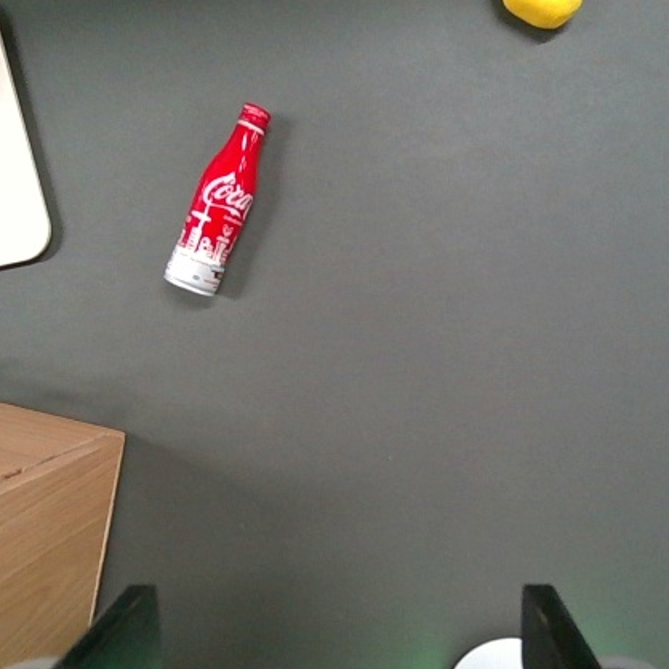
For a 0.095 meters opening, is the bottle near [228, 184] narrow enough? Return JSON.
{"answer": true}

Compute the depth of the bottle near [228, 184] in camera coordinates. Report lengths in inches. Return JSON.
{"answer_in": 23.1}

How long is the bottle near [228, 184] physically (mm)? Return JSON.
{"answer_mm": 186}

